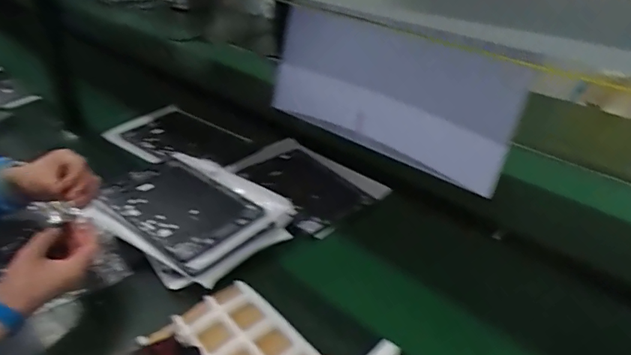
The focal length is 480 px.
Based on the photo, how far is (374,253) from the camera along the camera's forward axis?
844mm

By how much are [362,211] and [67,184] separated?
0.47m

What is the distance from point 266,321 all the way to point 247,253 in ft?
0.45

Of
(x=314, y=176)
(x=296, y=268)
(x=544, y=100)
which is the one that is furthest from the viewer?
(x=544, y=100)

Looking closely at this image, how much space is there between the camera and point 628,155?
189.3 centimetres

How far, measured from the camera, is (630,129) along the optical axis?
1.84m

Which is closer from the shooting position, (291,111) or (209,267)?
(209,267)

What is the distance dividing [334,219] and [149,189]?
0.32m

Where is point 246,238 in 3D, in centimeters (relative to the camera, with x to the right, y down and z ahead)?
(-10.5, 9.2, 72.3)

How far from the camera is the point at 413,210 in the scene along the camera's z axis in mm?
825

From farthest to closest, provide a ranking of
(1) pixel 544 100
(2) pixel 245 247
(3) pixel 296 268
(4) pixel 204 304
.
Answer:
(1) pixel 544 100, (3) pixel 296 268, (2) pixel 245 247, (4) pixel 204 304

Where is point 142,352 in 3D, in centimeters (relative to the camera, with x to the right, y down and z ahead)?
(-20.6, 20.8, 56.7)

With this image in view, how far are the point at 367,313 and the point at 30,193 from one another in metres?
0.59

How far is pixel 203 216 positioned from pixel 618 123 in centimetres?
175.1

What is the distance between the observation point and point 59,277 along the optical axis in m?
0.59

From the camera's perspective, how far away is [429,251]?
0.86 m

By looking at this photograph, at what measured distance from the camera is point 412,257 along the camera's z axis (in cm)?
86.0

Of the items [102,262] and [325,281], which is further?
[325,281]

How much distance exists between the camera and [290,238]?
767 mm

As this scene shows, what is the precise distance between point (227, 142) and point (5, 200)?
0.43m

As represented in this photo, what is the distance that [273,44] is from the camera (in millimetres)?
1601

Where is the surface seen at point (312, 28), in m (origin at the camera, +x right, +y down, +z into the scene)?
(-0.004, -0.204, 0.654)

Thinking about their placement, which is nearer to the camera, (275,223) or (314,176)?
(275,223)
